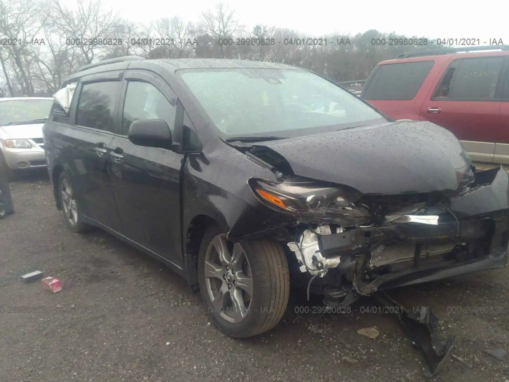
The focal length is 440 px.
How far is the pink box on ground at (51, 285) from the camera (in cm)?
373.0
